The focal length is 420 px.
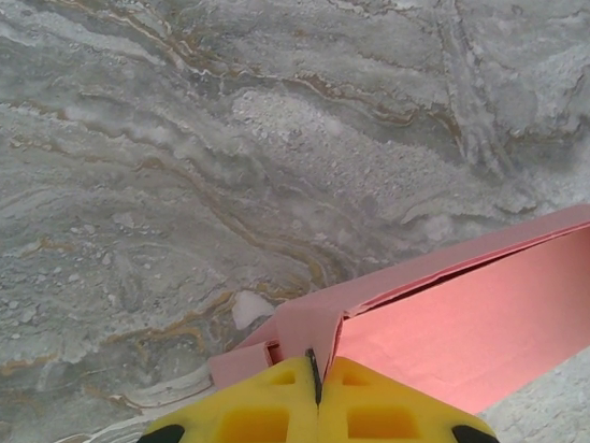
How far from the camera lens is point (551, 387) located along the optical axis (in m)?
0.25

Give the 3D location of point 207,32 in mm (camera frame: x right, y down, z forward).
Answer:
(-54, -118, 265)

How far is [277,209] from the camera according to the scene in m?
0.24

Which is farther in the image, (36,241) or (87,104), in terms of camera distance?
(87,104)

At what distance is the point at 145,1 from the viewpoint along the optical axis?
0.26 meters

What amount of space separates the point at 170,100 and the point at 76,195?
74mm

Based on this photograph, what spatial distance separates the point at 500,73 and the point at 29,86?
0.34m

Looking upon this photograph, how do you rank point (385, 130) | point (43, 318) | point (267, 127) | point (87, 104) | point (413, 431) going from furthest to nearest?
point (385, 130)
point (267, 127)
point (87, 104)
point (43, 318)
point (413, 431)

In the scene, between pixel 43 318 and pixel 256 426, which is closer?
pixel 256 426

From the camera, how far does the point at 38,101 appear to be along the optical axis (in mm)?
217

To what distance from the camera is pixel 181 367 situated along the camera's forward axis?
7.66 inches

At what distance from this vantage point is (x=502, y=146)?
1.030 ft

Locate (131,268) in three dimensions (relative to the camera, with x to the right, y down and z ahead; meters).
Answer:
(-0.077, 0.022, 0.203)

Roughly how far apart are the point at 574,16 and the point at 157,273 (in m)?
0.47

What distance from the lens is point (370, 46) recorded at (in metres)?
0.31

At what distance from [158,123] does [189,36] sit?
6.6 centimetres

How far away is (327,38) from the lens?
0.969 feet

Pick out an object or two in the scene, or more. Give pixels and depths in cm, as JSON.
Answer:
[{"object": "paper box", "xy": [500, 310], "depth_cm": 14.7}]
